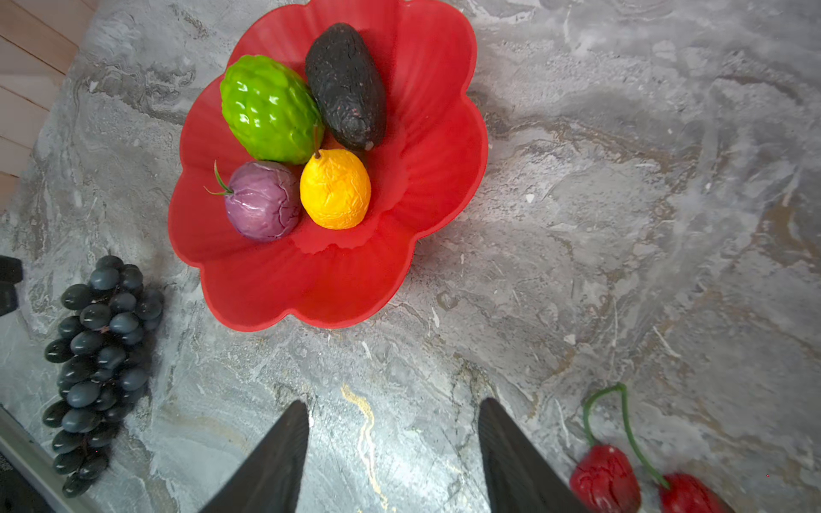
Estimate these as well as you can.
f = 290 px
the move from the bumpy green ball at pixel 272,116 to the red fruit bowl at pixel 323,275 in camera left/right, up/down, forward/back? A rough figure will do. right 3 cm, down 10 cm, forward 1 cm
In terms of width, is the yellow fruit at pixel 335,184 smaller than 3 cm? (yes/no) no
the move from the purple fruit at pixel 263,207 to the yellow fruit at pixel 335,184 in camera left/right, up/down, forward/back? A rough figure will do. right 6 cm, up 1 cm, back 2 cm
